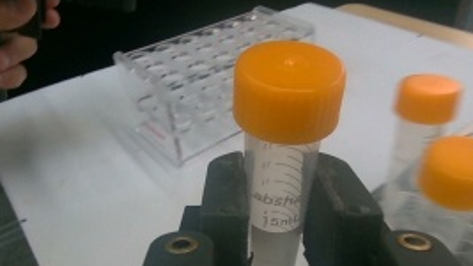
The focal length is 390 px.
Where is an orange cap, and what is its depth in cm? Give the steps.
Pixel: (429, 91)
Opposite edges: (400, 92), (455, 105)
Size in the image = √((455 - 400)² + (105 - 92)²) = 57 px
True size ≈ 1.9 cm
Distance = focal length × true size / size in the image = 390 × 1.9 / 57 = 13.0 cm
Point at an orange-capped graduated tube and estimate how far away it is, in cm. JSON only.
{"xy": [286, 98], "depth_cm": 6.2}
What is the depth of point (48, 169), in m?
0.324
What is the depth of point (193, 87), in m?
0.287
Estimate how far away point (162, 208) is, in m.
0.281
